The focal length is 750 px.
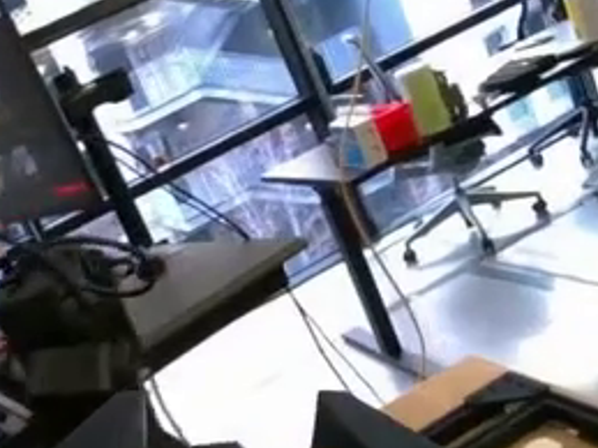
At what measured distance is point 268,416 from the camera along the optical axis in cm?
273.5

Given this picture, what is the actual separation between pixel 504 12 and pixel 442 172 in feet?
3.46

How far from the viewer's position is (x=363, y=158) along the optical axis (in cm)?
242.2

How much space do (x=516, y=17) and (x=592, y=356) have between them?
236.2cm

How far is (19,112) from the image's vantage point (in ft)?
3.48

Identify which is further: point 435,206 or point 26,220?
point 435,206

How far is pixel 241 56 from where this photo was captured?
12.336ft

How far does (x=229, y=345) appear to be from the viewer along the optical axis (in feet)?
11.48

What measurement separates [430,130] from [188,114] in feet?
5.15

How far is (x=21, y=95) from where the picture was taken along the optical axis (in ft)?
3.40

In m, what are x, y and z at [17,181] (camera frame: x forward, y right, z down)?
(1.174, -0.459, -0.072)

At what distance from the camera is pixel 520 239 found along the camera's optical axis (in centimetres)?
352.4

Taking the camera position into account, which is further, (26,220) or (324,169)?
(324,169)

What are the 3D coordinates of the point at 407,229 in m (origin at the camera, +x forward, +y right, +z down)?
(3.810, 0.512, 0.035)

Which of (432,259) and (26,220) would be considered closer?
(26,220)

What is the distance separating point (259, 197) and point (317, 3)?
985 millimetres

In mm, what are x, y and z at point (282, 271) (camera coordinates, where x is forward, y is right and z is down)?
(1181, -28, 75)

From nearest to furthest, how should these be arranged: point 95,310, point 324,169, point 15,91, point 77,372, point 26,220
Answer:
point 77,372 < point 95,310 < point 15,91 < point 26,220 < point 324,169

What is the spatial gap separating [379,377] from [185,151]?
1.55m

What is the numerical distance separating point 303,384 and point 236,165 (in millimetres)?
1313

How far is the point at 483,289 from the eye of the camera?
3178 millimetres

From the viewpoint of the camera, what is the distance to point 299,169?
2.75 metres

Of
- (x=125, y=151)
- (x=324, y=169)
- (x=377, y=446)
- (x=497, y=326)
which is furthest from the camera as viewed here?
(x=125, y=151)
